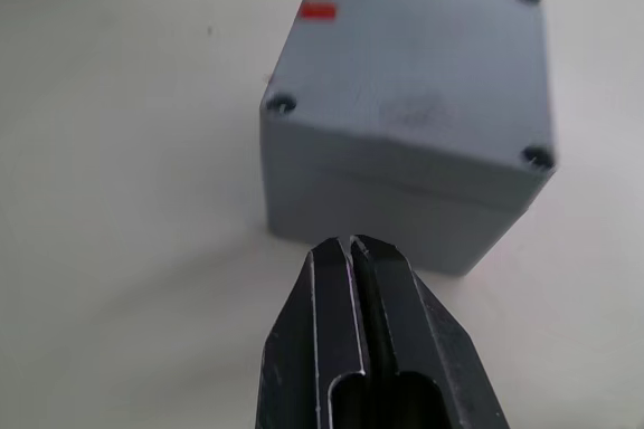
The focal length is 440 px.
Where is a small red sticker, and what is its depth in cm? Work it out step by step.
Location: (315, 10)
Edge pixels: (300, 10), (335, 10)
Apparent size = 335 - 300 = 35 px
Real size ~ 1.0 cm
Distance = focal length * real size / apparent size = 440 * 1.0 / 35 = 12.6 cm
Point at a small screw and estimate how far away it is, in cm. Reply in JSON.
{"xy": [283, 103], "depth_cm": 10.7}
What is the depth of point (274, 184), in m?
0.128
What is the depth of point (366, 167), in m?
0.111
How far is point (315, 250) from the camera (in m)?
0.102
